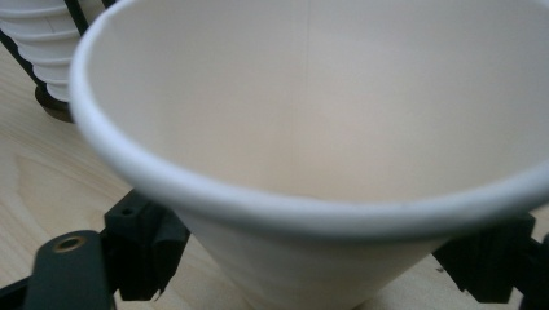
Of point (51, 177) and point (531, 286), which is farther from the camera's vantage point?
point (51, 177)

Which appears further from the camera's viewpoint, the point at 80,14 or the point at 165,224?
the point at 80,14

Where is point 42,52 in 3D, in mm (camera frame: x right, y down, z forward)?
(-144, -65, 173)

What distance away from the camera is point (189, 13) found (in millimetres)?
73

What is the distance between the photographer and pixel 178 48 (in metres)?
0.067

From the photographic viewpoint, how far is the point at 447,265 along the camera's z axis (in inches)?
3.05

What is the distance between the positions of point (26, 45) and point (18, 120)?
0.244 ft

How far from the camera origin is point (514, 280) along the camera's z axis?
0.067 metres

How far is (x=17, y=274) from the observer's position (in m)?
0.132

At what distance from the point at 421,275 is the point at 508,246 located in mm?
66

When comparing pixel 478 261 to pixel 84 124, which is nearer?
pixel 84 124

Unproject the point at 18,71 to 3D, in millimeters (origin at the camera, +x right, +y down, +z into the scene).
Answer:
(-244, -81, 267)

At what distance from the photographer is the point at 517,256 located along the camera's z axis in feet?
0.215

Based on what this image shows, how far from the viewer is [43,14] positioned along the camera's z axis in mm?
158

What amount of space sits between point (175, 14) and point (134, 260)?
0.062 m

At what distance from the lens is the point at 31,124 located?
0.211 metres
